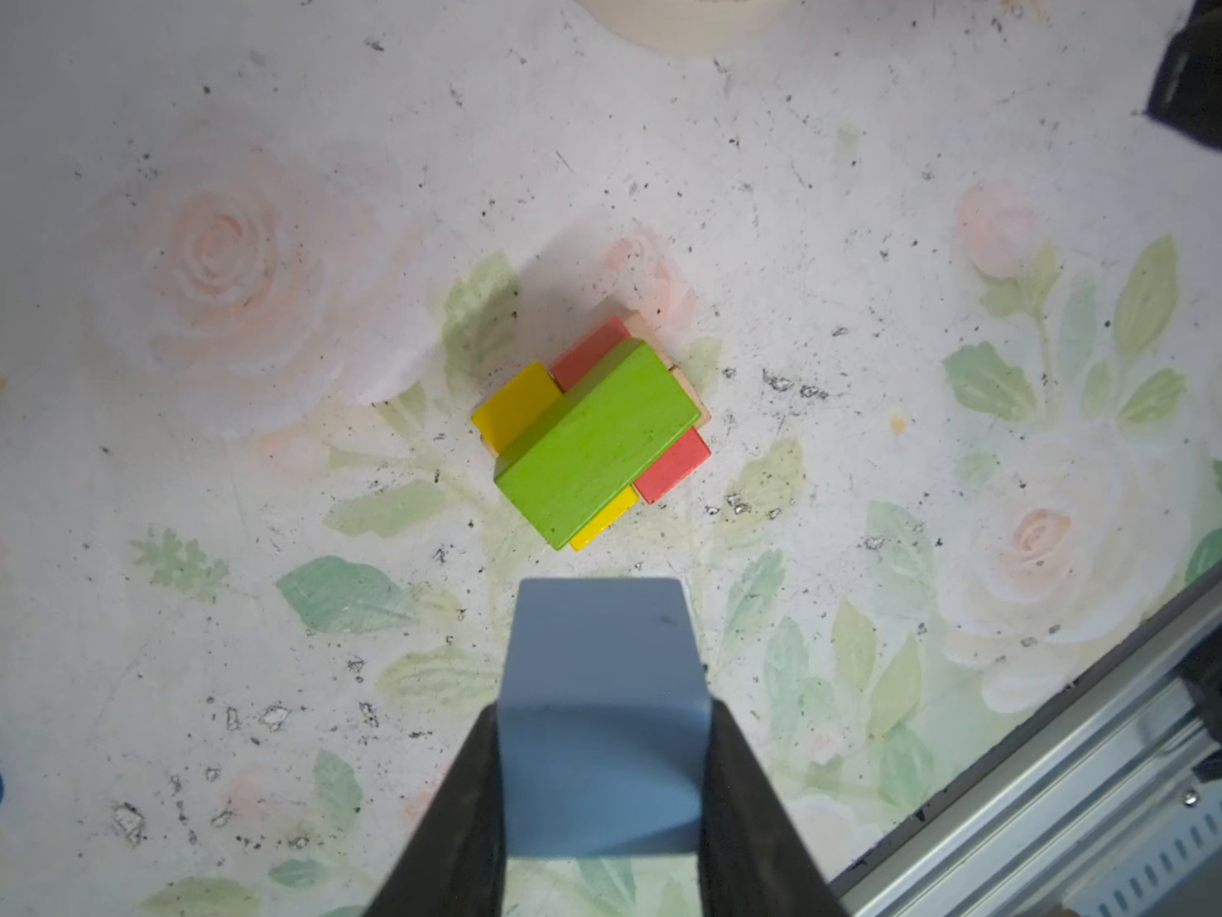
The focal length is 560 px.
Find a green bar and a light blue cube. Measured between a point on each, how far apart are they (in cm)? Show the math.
Green bar: at (622, 416), depth: about 16.8 cm
Light blue cube: at (605, 706), depth: about 7.8 cm
Offset across the image: about 3.9 cm
Depth offset = 16.8 - 7.8 = 9.0 cm
Distance = sqrt(offset across the image^2 + depth offset^2) = sqrt(3.9^2 + 9.0^2) = 9.8 cm
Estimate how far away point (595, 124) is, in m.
0.211
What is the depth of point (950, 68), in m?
0.228
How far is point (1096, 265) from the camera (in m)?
0.252
